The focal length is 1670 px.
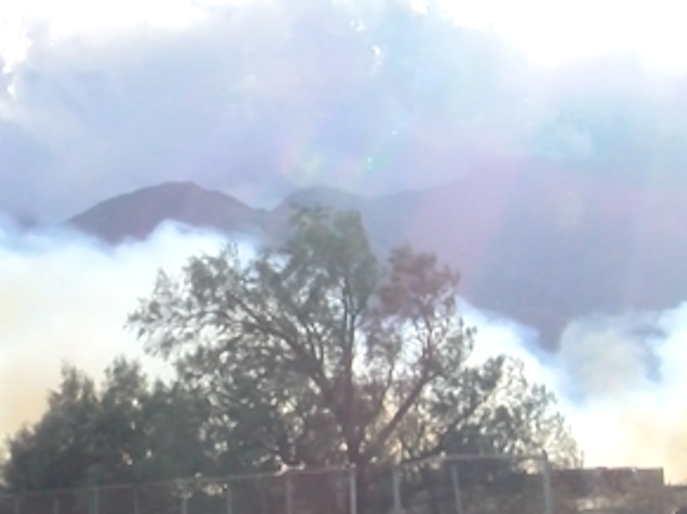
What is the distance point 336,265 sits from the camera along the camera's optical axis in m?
42.4

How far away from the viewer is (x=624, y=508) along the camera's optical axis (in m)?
44.6

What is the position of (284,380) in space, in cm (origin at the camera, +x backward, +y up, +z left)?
(-4249, -317, 152)

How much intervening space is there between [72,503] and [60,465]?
4.34m

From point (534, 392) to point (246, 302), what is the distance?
25.7ft

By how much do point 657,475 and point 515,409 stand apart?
42.3ft

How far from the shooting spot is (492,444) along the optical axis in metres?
42.3

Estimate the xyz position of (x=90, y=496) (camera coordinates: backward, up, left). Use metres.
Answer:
(-38.46, -5.58, 5.88)

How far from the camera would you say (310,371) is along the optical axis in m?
42.4

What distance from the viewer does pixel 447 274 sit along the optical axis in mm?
43231

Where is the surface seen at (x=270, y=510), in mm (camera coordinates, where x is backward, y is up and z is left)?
(-33344, -5095, 1477)

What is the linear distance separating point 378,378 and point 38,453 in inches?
369

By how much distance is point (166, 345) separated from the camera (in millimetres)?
43724

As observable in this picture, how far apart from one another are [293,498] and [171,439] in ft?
33.3

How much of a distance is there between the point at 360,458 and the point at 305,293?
174 inches

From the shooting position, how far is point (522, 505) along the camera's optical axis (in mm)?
33705

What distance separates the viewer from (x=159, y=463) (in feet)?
140

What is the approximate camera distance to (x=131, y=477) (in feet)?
142
